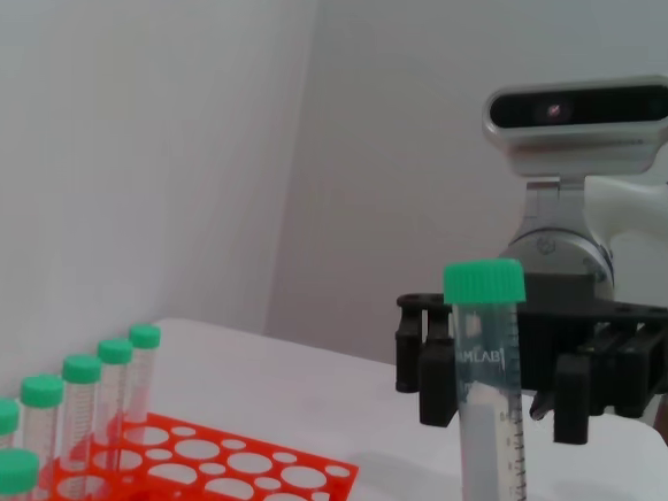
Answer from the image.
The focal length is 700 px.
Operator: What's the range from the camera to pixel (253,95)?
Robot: ~89.3 cm
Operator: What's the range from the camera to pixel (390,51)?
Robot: ~102.6 cm
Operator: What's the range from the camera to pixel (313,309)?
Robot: ~111.4 cm
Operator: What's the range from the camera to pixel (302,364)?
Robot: ~75.2 cm
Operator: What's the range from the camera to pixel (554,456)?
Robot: ~63.1 cm
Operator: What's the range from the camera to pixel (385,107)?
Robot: ~104.0 cm
